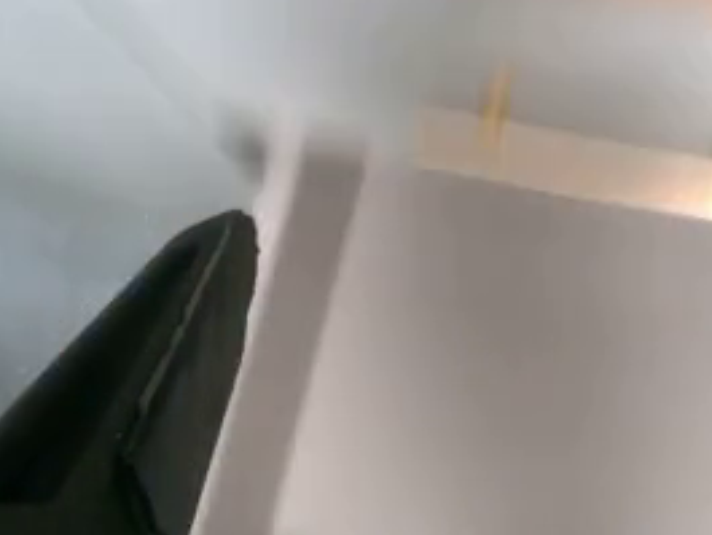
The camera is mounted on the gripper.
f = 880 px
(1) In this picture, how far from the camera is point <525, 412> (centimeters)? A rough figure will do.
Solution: 54
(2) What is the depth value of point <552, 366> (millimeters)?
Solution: 544
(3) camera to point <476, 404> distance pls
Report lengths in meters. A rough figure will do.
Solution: 0.55
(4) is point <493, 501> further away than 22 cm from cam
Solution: Yes.
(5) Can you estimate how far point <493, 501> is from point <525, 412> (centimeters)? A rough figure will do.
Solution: 6
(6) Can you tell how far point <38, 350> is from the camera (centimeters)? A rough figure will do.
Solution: 101
